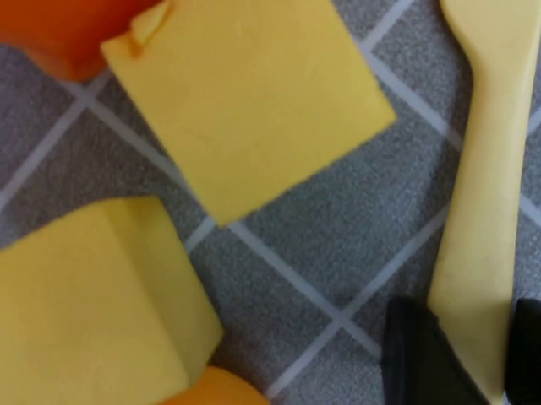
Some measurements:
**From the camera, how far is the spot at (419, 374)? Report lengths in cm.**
7.9cm

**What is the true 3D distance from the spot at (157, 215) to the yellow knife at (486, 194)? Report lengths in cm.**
7.2cm

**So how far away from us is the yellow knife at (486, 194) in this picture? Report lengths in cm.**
10.7cm

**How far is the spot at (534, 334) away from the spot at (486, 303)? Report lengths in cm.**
1.0cm

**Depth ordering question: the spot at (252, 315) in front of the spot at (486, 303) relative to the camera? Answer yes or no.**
no

